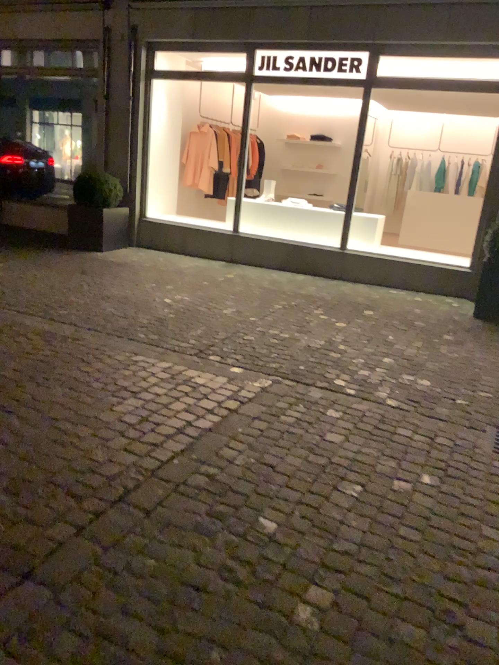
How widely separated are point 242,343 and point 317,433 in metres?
1.52

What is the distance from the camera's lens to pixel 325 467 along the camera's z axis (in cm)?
265

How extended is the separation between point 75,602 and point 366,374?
266cm

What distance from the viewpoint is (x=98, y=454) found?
2584mm

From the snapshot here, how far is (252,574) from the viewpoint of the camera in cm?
191

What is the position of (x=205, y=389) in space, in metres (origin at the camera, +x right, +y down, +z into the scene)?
(-0.27, 0.40, 3.43)

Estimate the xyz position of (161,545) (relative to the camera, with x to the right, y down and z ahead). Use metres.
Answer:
(-0.32, 0.80, 2.02)

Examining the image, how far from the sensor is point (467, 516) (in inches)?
92.6

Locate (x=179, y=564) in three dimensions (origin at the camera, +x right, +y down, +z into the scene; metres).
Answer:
(-0.24, 0.83, 1.93)

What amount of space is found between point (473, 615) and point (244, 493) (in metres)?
0.97

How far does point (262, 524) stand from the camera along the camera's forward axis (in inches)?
85.9

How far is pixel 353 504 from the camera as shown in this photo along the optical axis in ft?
7.77

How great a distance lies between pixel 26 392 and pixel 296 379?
169 cm

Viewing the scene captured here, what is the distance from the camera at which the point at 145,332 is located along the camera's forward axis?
4438mm

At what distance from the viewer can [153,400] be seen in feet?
10.5

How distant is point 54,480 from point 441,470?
1.81 m

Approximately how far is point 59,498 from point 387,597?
130cm

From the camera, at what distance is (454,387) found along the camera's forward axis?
385cm
